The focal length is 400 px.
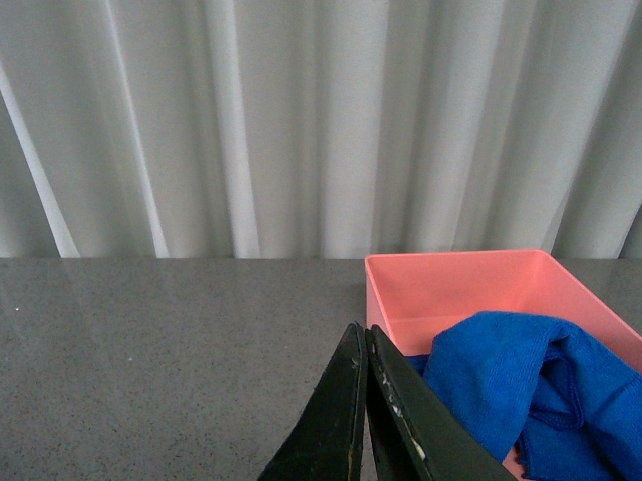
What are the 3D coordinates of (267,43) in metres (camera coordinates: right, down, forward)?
(-0.073, -0.272, 0.535)

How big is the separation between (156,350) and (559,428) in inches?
18.13

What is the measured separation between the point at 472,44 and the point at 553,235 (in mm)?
359

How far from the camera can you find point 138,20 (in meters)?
0.52

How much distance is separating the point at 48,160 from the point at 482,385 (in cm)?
65.9

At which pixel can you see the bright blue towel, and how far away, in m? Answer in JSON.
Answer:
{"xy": [532, 385], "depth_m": 0.340}

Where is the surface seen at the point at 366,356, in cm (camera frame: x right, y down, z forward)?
(1.0, 2.3, 8.5)

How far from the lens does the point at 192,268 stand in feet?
2.23

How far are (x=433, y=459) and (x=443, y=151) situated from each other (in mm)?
607

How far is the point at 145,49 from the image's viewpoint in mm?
535

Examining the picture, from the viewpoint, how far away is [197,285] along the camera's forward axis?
2.089 ft

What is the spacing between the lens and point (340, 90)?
567mm

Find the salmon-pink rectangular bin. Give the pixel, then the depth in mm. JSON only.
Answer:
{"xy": [471, 287], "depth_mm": 549}

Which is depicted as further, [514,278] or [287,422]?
[514,278]

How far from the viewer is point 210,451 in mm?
390

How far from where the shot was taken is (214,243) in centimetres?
74.0

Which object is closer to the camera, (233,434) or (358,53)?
(233,434)

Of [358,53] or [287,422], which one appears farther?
[358,53]

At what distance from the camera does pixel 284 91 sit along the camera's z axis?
1.901 ft
